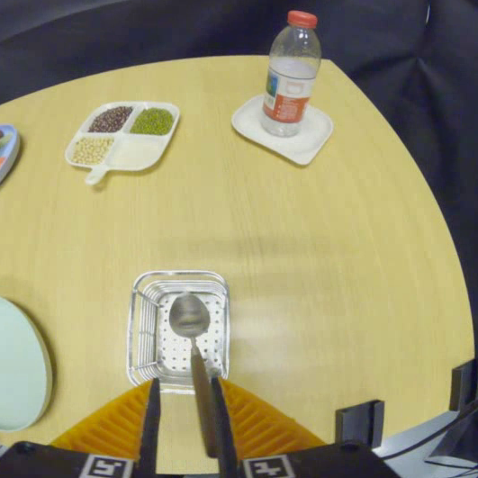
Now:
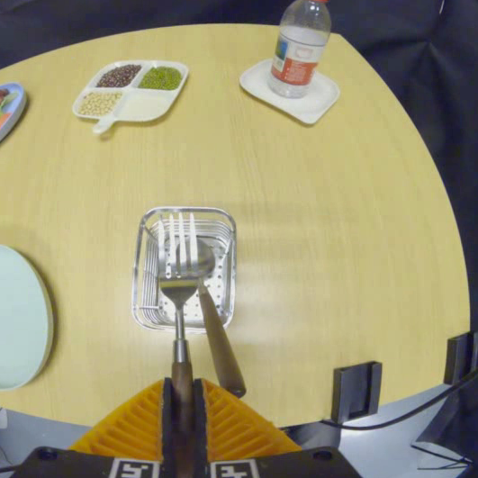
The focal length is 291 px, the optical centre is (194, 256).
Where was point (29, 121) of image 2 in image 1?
[23, 167]
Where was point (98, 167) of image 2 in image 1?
[92, 219]
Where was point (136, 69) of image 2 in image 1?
[127, 112]
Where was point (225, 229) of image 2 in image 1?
[219, 286]
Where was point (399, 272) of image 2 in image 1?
[399, 311]
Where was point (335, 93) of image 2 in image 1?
[328, 127]
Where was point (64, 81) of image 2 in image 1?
[57, 124]
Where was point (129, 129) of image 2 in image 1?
[122, 178]
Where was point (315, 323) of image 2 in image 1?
[315, 371]
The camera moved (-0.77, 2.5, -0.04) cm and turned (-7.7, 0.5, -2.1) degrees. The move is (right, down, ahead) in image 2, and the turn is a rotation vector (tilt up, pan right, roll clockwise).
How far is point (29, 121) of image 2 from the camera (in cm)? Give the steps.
Match in image 1: (23, 167)
Lens distortion: too large to triangulate
Estimated depth ≈ 39.5 cm
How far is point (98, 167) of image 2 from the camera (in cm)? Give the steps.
Match in image 1: (92, 219)
Lens distortion: too large to triangulate
Estimated depth ≈ 35.7 cm
